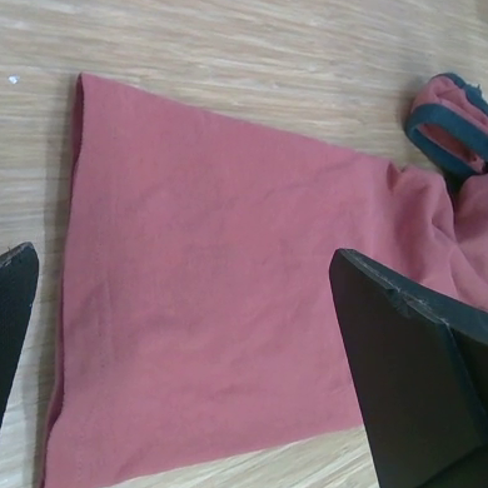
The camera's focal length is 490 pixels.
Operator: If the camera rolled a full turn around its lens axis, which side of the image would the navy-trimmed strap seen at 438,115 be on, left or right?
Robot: right
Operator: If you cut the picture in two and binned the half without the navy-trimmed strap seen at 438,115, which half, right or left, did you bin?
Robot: left
